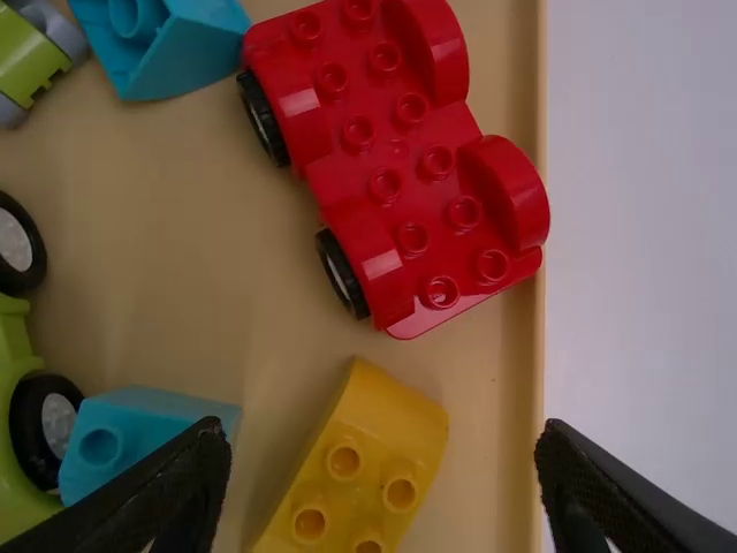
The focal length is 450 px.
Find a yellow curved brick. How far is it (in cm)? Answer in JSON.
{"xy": [363, 462], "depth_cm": 11.2}
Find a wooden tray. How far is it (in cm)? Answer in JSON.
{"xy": [530, 347], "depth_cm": 14.1}
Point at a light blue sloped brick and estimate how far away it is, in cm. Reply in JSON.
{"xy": [144, 438], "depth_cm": 9.7}
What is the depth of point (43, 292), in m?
0.126
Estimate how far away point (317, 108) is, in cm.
11.6
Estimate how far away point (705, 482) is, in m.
0.150
